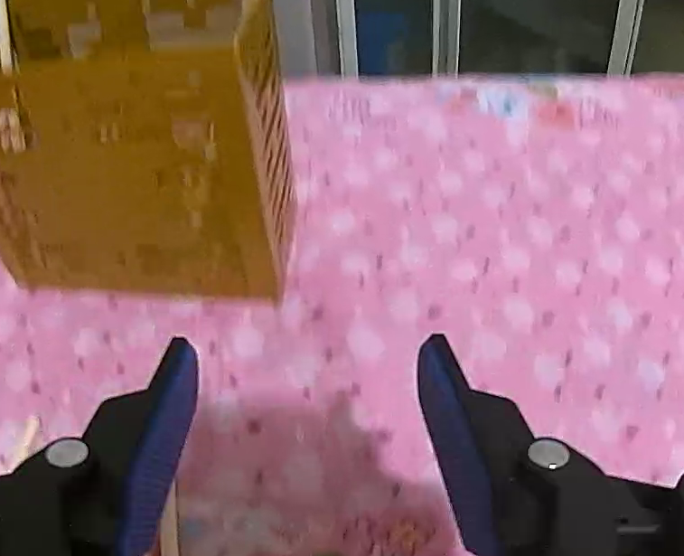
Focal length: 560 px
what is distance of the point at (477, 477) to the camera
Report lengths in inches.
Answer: Approximately 3.3 inches.
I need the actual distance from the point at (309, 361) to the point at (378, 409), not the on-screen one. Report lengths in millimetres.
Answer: Roughly 37 millimetres in a straight line.
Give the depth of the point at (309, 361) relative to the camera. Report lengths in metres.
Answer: Depth: 0.237 metres.
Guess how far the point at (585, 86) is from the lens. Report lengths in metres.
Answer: Roughly 0.371 metres from the viewpoint.
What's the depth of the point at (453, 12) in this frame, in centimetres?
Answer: About 126.7 centimetres.
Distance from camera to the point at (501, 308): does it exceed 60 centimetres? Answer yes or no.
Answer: no
